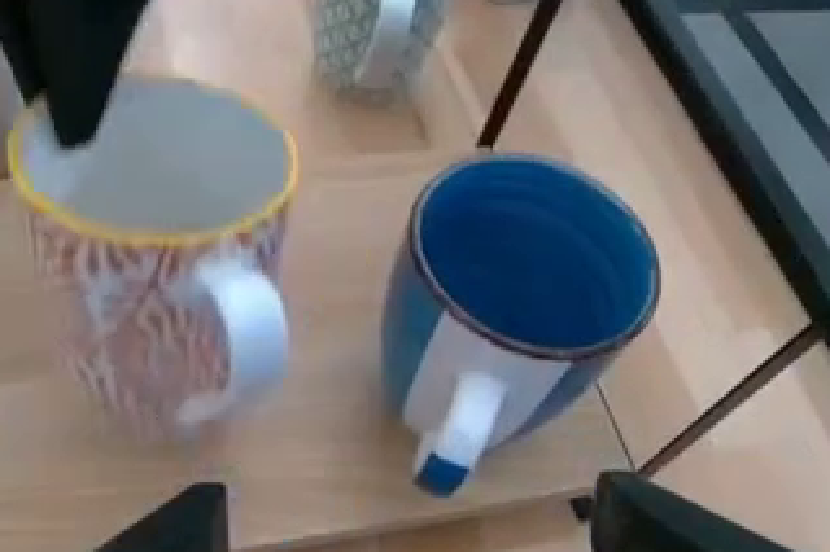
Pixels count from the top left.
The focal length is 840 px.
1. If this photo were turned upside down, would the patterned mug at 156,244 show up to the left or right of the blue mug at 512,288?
Right.
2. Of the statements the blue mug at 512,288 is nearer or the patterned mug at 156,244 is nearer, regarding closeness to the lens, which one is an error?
The blue mug is nearer.
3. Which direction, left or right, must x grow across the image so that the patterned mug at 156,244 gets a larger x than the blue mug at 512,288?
Left.
